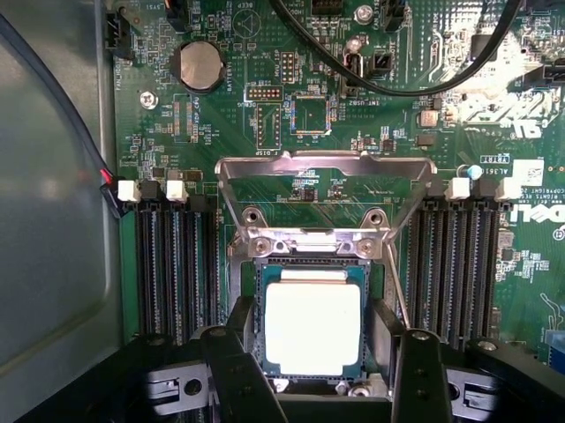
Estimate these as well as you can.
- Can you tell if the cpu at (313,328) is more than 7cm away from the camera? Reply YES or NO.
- YES
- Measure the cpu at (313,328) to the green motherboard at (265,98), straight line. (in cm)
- ~10.6cm
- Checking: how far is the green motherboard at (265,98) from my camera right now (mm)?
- That's 156mm.
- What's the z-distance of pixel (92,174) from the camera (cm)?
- 14.8cm, roughly.
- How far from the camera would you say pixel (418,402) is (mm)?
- Approximately 72mm.
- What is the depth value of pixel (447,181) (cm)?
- 15.3cm from the camera.
